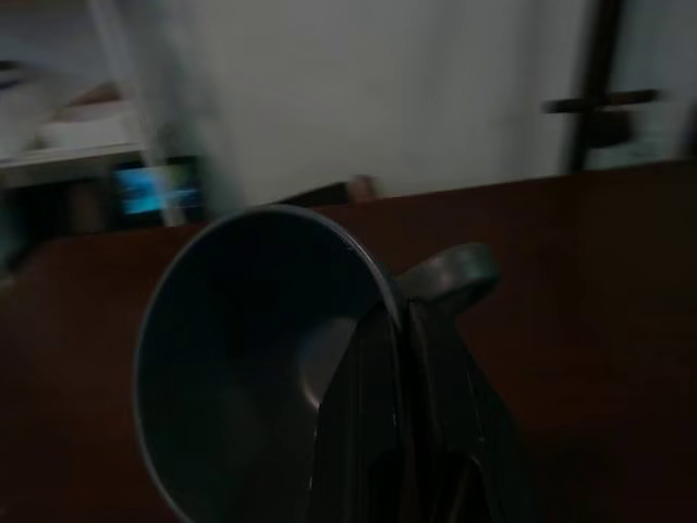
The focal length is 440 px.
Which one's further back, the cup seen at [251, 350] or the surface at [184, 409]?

The cup seen at [251, 350].

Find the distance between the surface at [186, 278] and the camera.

5.2 inches.

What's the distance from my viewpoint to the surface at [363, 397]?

2.8 inches.

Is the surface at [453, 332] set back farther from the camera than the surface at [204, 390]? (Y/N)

N.

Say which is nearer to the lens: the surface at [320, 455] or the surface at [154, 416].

The surface at [320, 455].

